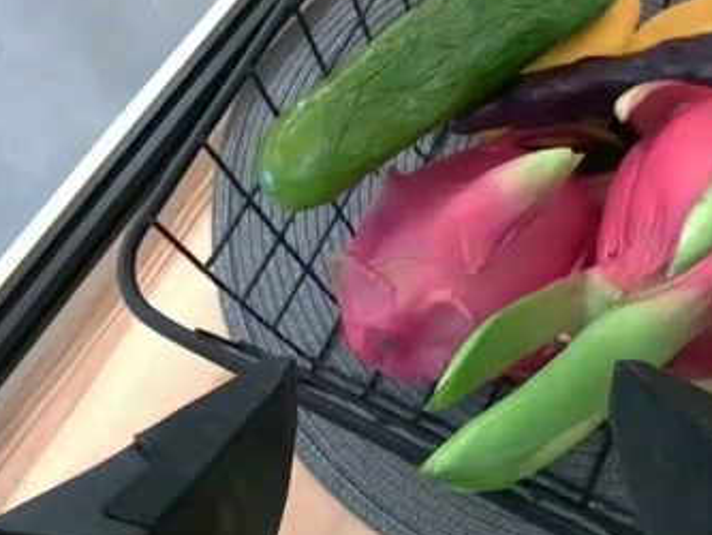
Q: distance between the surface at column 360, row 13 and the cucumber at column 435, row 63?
~13.1 centimeters
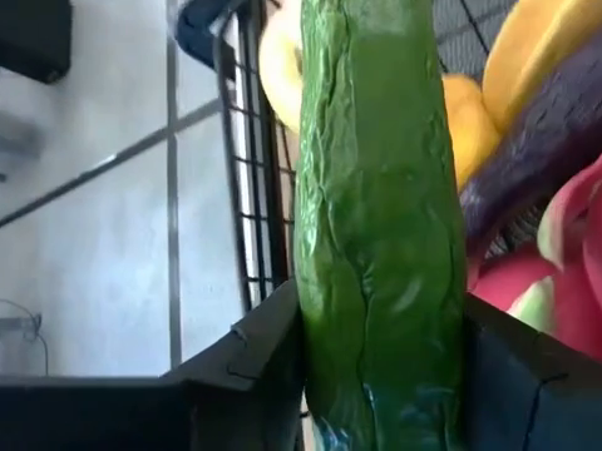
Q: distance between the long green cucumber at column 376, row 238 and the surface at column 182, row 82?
~229.2 centimeters
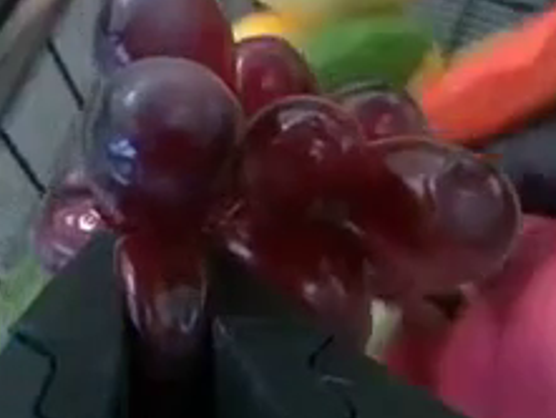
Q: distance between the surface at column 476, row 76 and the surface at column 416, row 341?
~8.0 centimeters
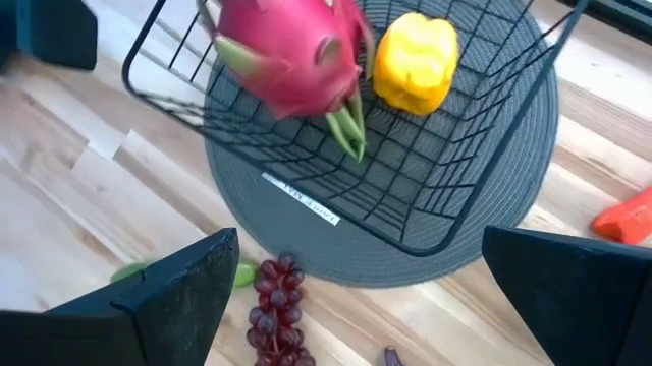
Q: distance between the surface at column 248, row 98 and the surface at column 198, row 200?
~13.3 centimeters
